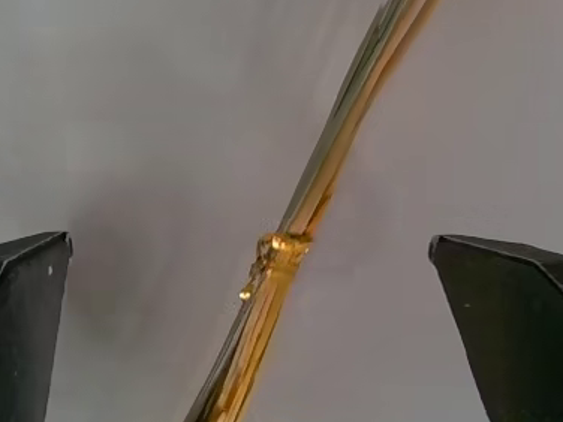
**Question:** distance from camera to the yellow stems near (x=331, y=178)?
**Answer:** 12.1cm.

**Question:** depth from camera for point (x=461, y=252)
**Answer:** 10.0cm.

**Question:** the depth at point (x=175, y=285)?
**Answer:** 11.7cm.

**Question:** Between point (x=74, y=35) and the yellow stems near (x=331, y=178), how far is it?
**Answer:** 6.0cm.

**Question:** How far do you reckon point (x=461, y=252) is from point (x=107, y=202)?
**Answer:** 6.6cm.

**Question:** How far back from the lens is point (x=107, y=202)?
**Answer:** 11.6cm.

**Question:** Under 20cm from the camera, point (x=282, y=261)?
**Answer:** Yes.

